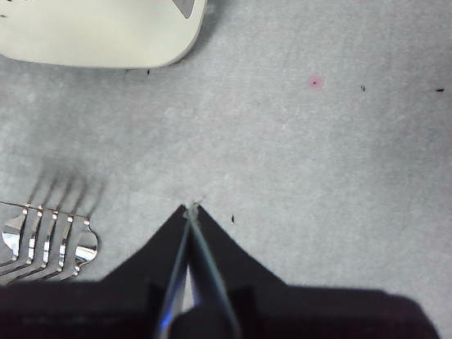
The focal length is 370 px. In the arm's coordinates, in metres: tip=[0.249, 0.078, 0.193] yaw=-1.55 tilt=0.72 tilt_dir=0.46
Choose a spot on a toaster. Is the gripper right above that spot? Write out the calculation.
Toaster: at (91, 20)
Going straight down, the gripper lands at: (272, 230)
Offset right in the image ≈ -0.099 m
Offset up in the image ≈ 0.137 m
Image right, in the arm's axes = (cos(yaw), sin(yaw)) = (cos(-1.55), sin(-1.55)) = (0.021, -1.000)
Image up, in the arm's axes = (-sin(yaw), cos(yaw)) = (1.000, 0.021)
Move = offset right × image right + offset up × image up = -0.099 × (0.021, -1.000) + 0.137 × (1.000, 0.021) = (0.135, 0.102) m
Goal = tip + move = (0.249, 0.078) + (0.135, 0.102) = (0.384, 0.180) m
Distance to move = √(0.135² + 0.102²) = 0.169 m
Lined up (within 0.02 m)? 0.169 ≥ 0.02, so no
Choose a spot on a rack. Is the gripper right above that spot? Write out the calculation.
Rack: at (42, 237)
Going straight down, the gripper lands at: (272, 230)
Offset right in the image ≈ -0.225 m
Offset up in the image ≈ -0.006 m
Image right, in the arm's axes = (cos(yaw), sin(yaw)) = (cos(-1.55), sin(-1.55)) = (0.021, -1.000)
Image up, in the arm's axes = (-sin(yaw), cos(yaw)) = (1.000, 0.021)
Move = offset right × image right + offset up × image up = -0.225 × (0.021, -1.000) + (-0.006) × (1.000, 0.021) = (-0.011, 0.225) m
Goal = tip + move = (0.249, 0.078) + (-0.011, 0.225) = (0.238, 0.303) m
Distance to move = √((-0.011)² + 0.225²) = 0.225 m
Lined up (within 0.02 m)? 0.225 ≥ 0.02, so no
